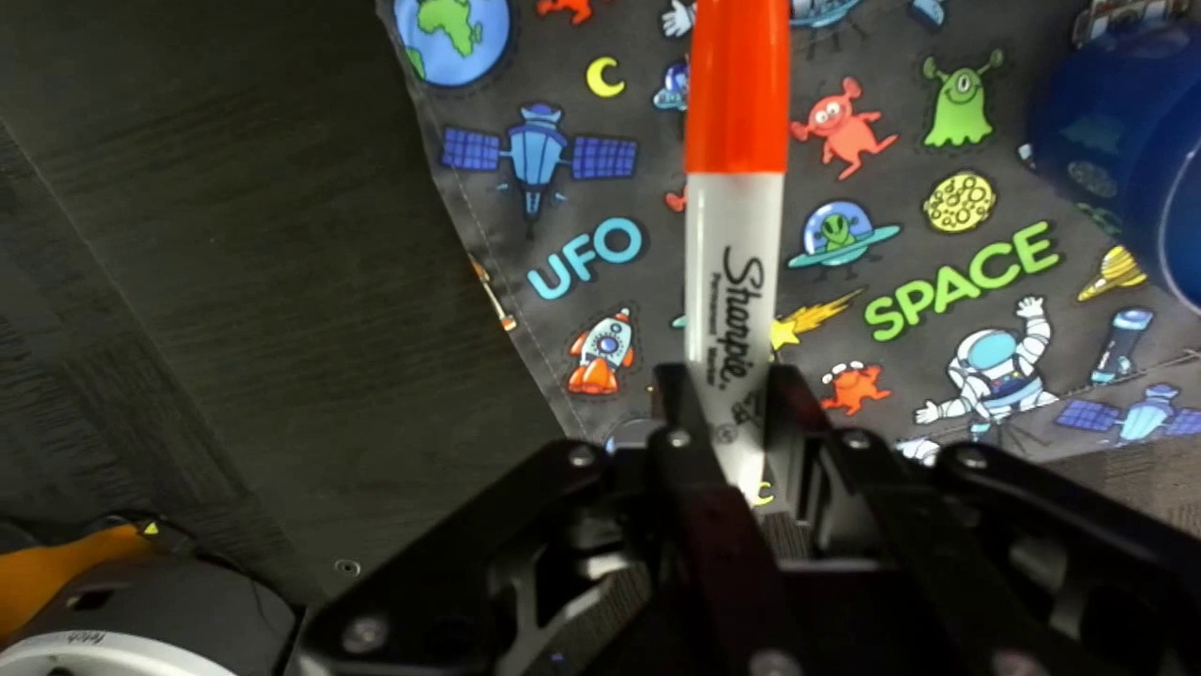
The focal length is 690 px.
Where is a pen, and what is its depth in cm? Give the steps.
Position in the image: (735, 235)
Endpoints: (685, 247), (778, 253)
Span in pixels = sqrt((778 - 685)**2 + (253 - 247)**2) = 93 px
True span ~ 2.1 cm
Depth = focal length * true span / span in pixels = 690 * 2.1 / 93 = 15.6 cm
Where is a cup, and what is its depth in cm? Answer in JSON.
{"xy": [1098, 132], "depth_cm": 19.8}
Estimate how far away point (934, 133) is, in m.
0.239
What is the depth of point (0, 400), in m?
1.260
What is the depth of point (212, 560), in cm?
145.6
